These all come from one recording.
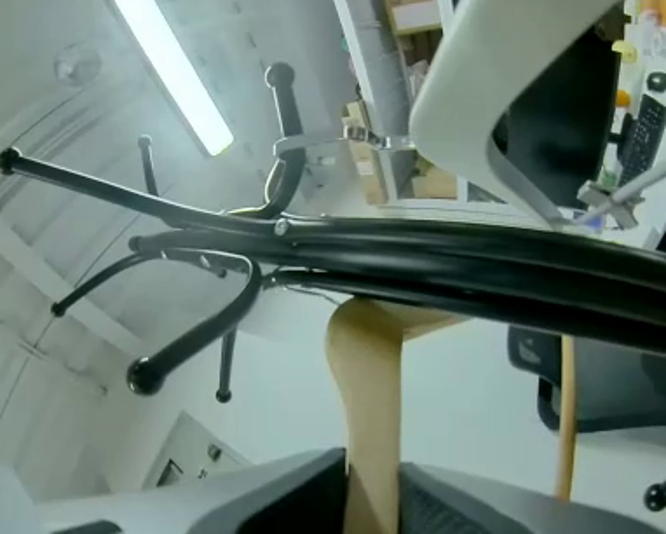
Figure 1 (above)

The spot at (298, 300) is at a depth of 1352 millimeters.
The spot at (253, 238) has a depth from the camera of 187 millimeters.
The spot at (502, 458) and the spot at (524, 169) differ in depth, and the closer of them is the spot at (502, 458).
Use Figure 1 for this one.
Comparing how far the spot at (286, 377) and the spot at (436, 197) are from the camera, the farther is the spot at (436, 197).
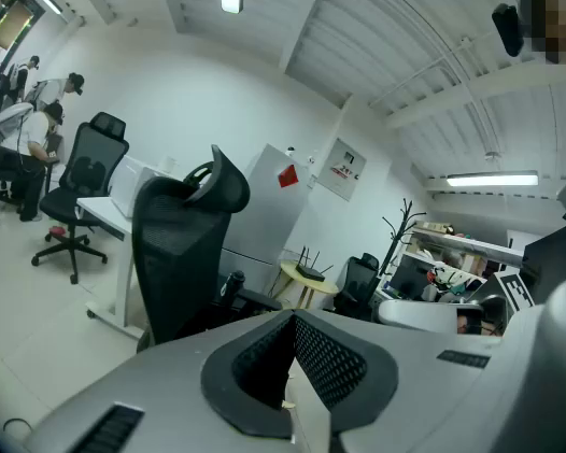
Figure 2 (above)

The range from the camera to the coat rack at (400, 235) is 1276 millimeters.
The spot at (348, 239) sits 1892 millimeters from the camera.
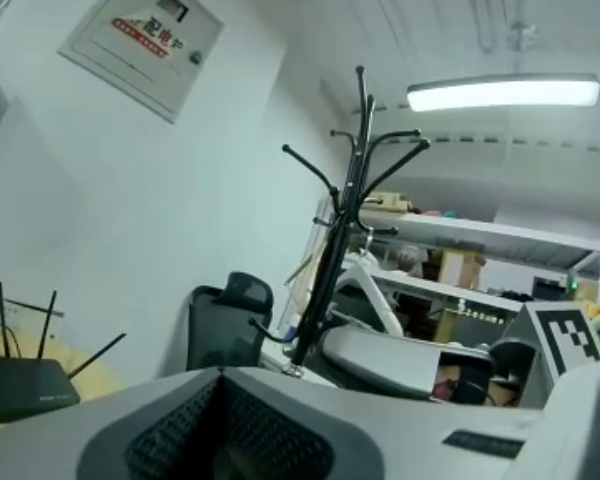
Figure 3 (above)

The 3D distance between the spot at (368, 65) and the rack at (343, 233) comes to 1926 millimeters.
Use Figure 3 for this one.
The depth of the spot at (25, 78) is 359 millimeters.
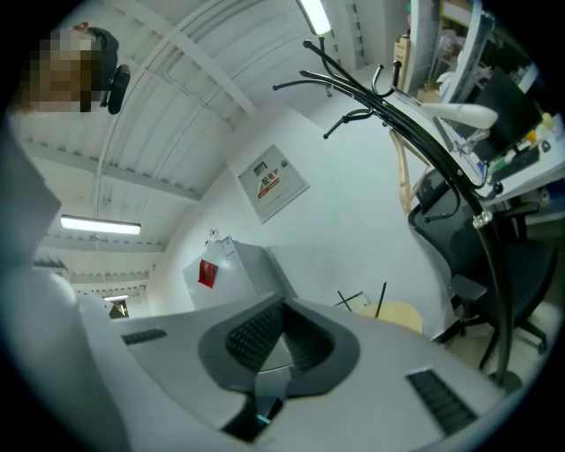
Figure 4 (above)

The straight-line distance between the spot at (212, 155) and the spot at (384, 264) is 2253 millimeters.
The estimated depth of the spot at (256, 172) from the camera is 1188 millimeters.
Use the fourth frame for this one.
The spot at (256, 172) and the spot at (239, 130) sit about 786 millimeters from each other.
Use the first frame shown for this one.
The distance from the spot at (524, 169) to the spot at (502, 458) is 1083 millimeters.
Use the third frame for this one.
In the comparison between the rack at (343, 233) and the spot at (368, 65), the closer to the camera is the rack at (343, 233).
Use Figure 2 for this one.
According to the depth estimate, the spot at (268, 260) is 1355 millimeters from the camera.
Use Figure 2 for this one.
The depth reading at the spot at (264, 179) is 1174 millimeters.
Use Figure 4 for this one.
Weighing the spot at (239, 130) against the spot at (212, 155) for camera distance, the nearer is the spot at (239, 130).
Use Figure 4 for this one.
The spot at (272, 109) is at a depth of 1248 millimeters.
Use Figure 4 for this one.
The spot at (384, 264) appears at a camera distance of 681 millimeters.
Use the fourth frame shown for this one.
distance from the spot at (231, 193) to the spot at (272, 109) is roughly 1123 millimeters
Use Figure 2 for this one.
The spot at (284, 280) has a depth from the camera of 1728 millimeters.
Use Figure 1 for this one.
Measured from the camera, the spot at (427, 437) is 550 millimeters away.
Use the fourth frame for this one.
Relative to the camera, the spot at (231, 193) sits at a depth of 1563 millimeters.
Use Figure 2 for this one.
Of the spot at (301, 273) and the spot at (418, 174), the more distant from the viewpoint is the spot at (418, 174).
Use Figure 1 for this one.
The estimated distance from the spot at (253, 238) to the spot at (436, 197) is 1544 millimeters.
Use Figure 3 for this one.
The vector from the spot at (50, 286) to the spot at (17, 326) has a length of 175 millimeters.
